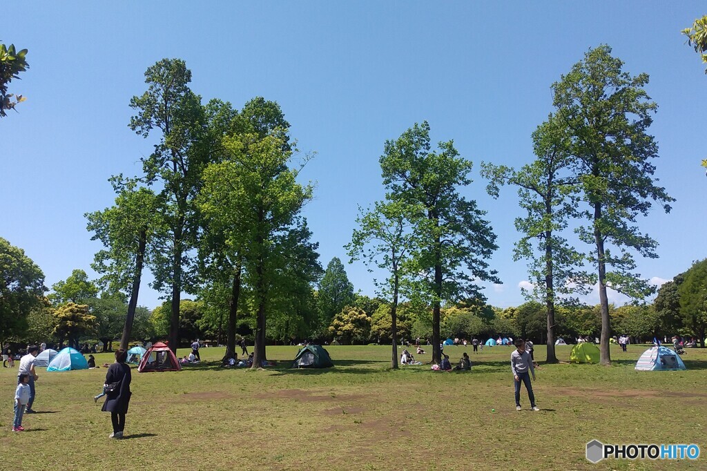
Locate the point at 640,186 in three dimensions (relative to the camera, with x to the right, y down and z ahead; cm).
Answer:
(1956, -337, 3216)

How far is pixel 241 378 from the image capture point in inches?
1069

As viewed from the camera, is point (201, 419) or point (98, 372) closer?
point (201, 419)

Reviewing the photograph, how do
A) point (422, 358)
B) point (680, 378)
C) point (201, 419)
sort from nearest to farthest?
point (201, 419), point (680, 378), point (422, 358)

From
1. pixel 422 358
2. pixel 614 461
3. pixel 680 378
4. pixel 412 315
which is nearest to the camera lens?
pixel 614 461

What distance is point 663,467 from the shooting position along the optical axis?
338 inches

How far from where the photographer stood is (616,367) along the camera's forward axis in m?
30.6

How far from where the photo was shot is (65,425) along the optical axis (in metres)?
13.4

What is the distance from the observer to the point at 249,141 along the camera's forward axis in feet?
116

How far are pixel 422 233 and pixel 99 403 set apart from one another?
73.3 feet

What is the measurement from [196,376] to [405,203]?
18332mm

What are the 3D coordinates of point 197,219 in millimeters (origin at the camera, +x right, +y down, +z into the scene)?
(-12710, -1325, 38500)

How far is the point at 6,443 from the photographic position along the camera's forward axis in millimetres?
11055

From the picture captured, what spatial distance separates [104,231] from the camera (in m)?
37.8

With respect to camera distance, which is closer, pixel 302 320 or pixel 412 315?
pixel 412 315

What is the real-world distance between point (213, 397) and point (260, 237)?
1486 centimetres

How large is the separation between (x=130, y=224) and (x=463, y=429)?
31912mm

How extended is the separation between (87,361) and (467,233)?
32.0 metres

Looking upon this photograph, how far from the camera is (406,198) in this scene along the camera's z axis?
36.5 metres

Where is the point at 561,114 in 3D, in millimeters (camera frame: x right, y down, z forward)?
(15145, -8765, 34312)

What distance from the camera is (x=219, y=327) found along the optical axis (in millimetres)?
69875

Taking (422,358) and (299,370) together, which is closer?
(299,370)

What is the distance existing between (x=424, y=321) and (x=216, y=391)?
54.0 ft
